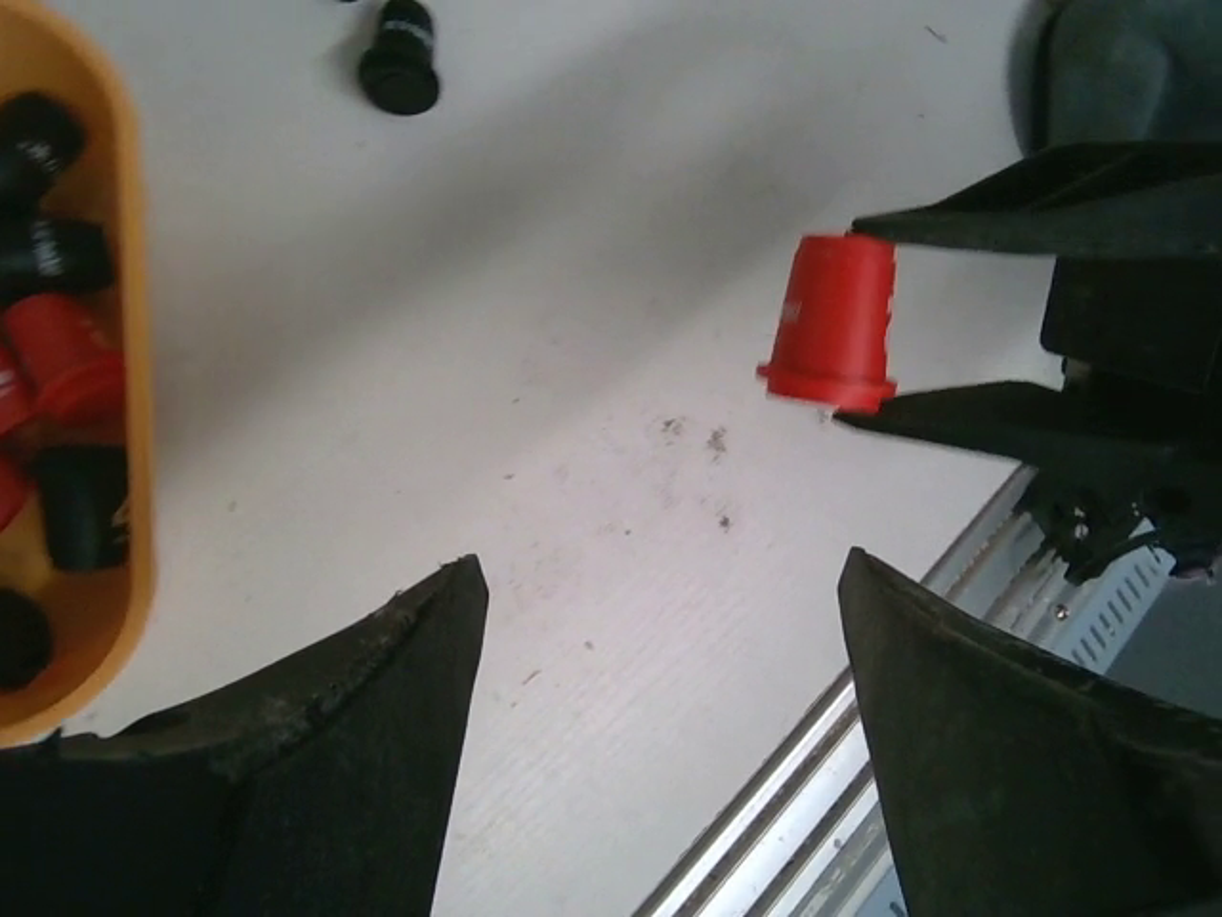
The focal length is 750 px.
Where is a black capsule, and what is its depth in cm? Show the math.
Location: (401, 85)
Opposite edges: (361, 57), (432, 57)
Size in pixels = 432 - 361 = 71 px
Physical size ~ 3.0 cm
Distance = focal length * physical size / size in pixels = 750 * 3.0 / 71 = 31.7 cm
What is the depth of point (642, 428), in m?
0.373
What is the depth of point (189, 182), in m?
0.313
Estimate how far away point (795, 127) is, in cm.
42.2
